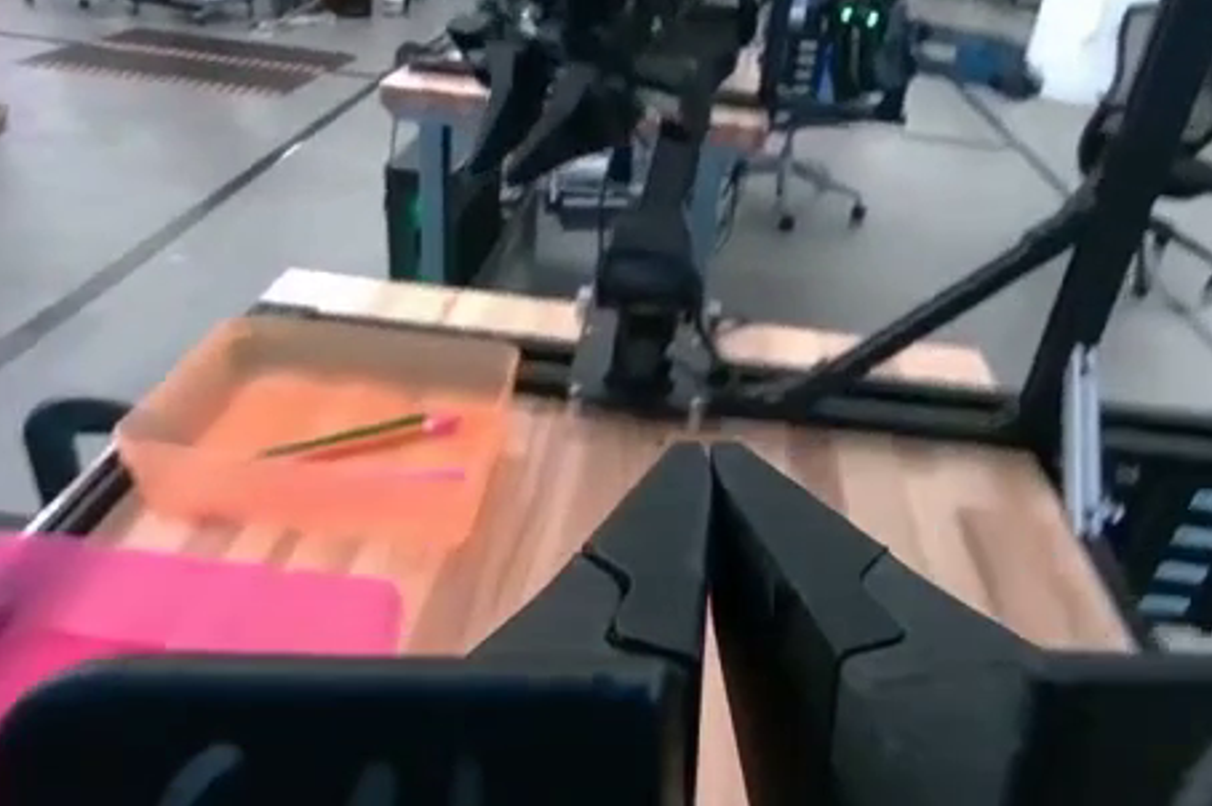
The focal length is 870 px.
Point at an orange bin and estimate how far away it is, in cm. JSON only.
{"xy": [289, 380], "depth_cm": 77.3}
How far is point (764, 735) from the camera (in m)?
0.08
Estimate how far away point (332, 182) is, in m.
3.40
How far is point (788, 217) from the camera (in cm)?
337.4
